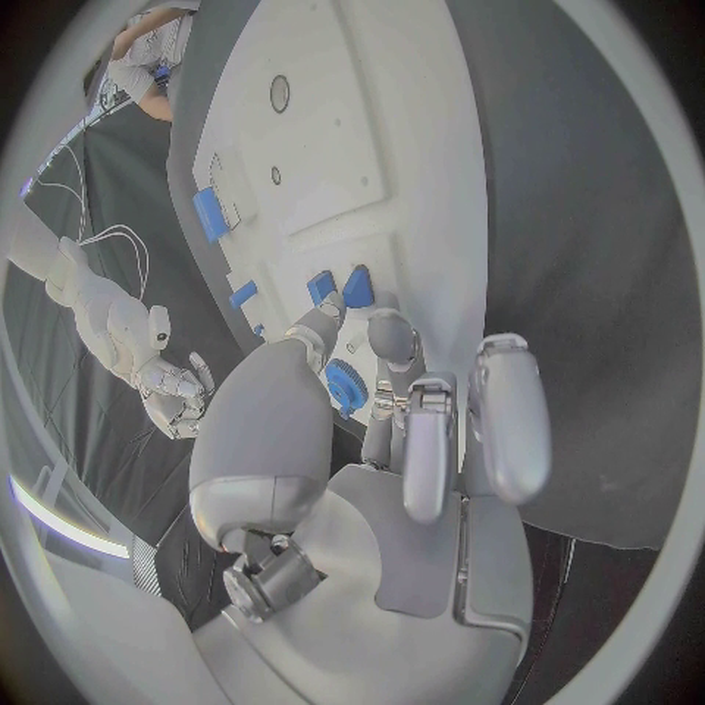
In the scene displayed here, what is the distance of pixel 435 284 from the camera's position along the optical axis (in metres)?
0.110

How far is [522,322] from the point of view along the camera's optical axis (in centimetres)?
8.9

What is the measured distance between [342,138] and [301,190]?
0.162 ft

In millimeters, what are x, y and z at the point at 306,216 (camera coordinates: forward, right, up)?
(137, -38, 84)

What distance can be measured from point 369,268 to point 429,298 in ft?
0.139

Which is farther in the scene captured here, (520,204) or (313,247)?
(313,247)

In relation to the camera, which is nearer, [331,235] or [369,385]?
[331,235]

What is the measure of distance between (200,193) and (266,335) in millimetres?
209

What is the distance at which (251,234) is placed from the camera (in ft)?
0.686

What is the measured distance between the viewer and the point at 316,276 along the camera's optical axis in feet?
0.498

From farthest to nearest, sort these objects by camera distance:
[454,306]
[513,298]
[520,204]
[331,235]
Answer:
[331,235] → [454,306] → [513,298] → [520,204]

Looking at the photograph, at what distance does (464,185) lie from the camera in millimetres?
73

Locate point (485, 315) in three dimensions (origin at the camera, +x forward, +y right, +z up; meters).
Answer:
(0.100, 0.074, 0.018)

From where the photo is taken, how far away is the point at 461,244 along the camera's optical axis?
8.9 centimetres

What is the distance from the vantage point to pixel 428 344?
0.138 meters

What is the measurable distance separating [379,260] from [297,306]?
0.431 ft

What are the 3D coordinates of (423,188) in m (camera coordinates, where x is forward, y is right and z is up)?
(0.085, 0.034, 0.067)

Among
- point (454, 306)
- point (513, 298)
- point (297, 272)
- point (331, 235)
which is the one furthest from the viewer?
point (297, 272)

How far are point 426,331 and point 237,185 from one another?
21.2cm

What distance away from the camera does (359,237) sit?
0.122 m

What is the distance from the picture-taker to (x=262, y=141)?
0.120 metres

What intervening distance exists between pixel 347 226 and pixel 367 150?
0.149 ft

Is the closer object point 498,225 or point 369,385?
point 498,225
